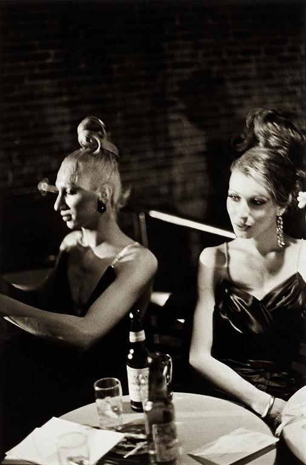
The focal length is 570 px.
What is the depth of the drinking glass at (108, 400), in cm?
218.6
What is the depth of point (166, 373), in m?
2.248
